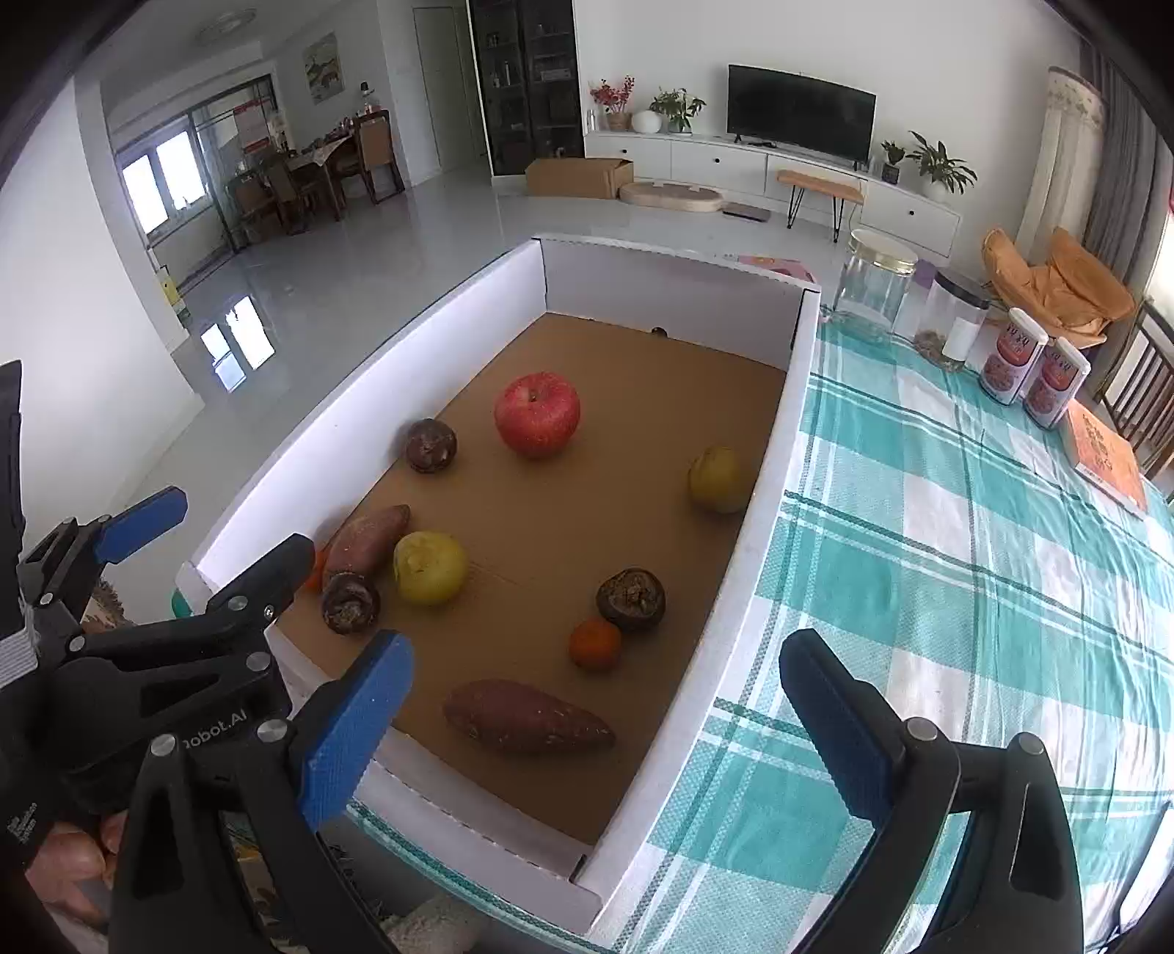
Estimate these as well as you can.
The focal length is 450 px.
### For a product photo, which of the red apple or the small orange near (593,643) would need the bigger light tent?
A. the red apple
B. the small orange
A

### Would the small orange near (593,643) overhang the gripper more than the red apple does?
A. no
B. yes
A

